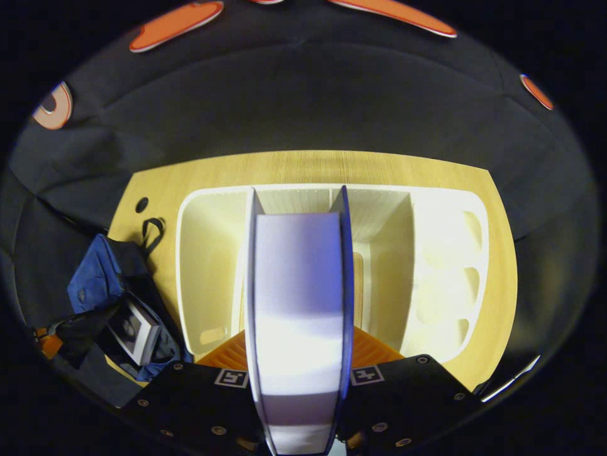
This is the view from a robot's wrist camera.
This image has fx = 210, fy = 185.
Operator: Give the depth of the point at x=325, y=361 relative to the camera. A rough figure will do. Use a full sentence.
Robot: In this image, the depth of the point at x=325, y=361 is roughly 68 mm.
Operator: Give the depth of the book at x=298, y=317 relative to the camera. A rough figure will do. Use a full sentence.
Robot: In this image, the depth of the book at x=298, y=317 is roughly 76 mm.
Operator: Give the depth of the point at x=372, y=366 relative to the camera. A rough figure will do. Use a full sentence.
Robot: In this image, the depth of the point at x=372, y=366 is roughly 67 mm.
